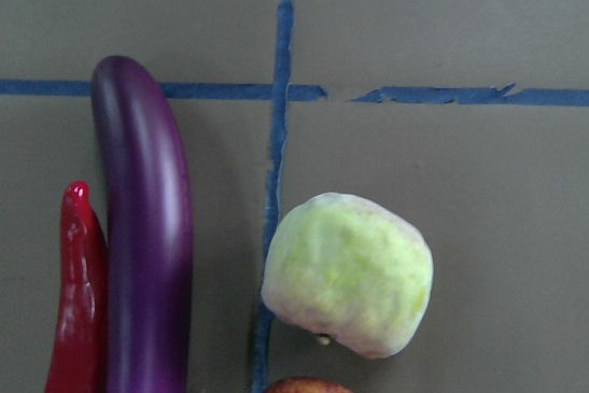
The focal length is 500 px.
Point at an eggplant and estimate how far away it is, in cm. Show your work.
Position in the image: (137, 132)
Edge pixels: (109, 245), (192, 242)
Apparent size = sqrt((192 - 109)^2 + (245 - 242)^2) = 83 px
True size: about 4.0 cm
Depth = focal length * true size / apparent size = 500 * 4.0 / 83 = 24.1 cm
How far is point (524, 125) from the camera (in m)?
0.283
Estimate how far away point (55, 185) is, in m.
0.294
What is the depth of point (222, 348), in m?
0.270
